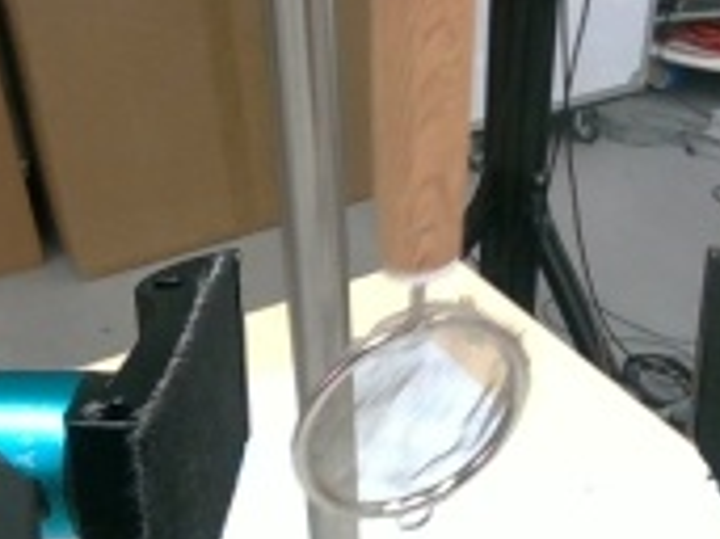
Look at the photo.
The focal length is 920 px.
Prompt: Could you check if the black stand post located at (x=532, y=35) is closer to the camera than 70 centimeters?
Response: No.

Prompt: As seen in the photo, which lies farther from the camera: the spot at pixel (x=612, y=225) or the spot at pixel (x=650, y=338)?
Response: The spot at pixel (x=612, y=225).

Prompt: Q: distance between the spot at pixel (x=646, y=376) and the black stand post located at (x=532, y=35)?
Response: Roughly 64 centimeters.

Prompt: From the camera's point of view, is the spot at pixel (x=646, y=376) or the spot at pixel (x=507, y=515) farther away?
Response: The spot at pixel (x=646, y=376).

